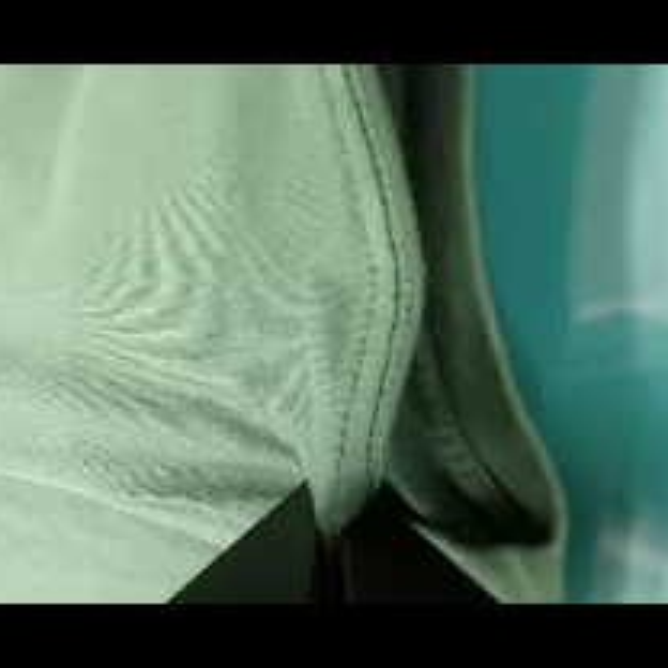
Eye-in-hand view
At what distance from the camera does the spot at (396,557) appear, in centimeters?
14.1 cm.
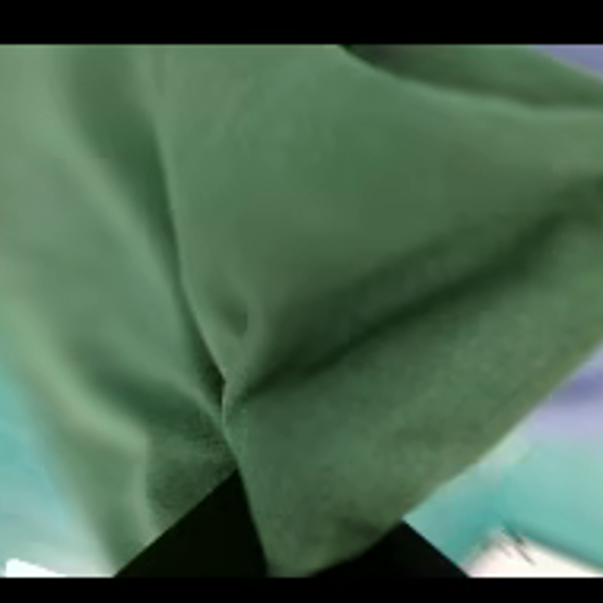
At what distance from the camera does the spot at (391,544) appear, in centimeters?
13.6 cm.
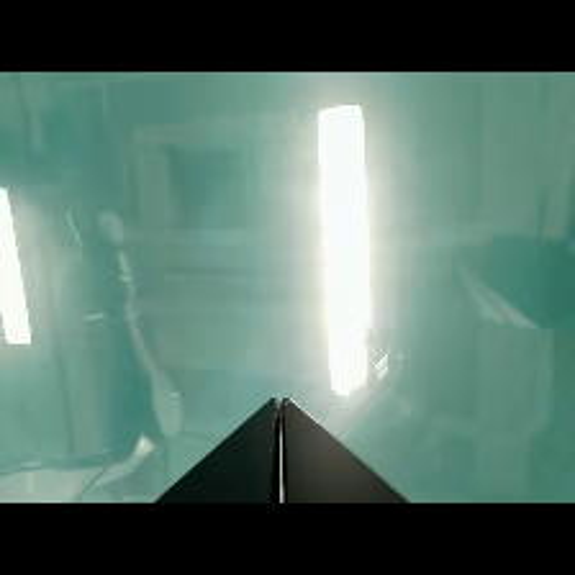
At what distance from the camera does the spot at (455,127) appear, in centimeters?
25.8 cm.
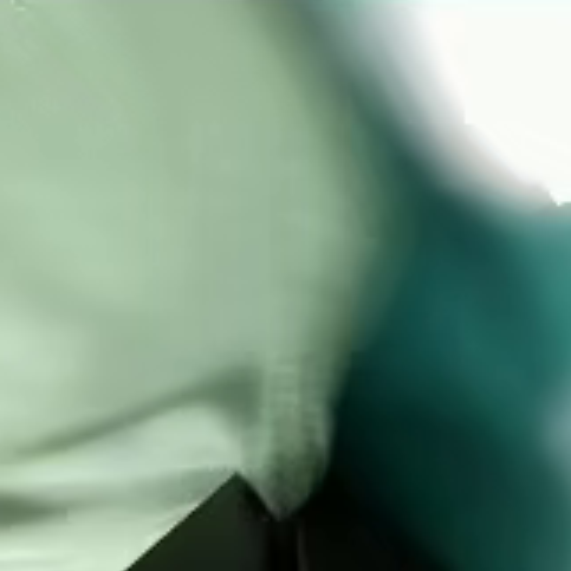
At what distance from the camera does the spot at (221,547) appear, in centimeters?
13.8 cm.
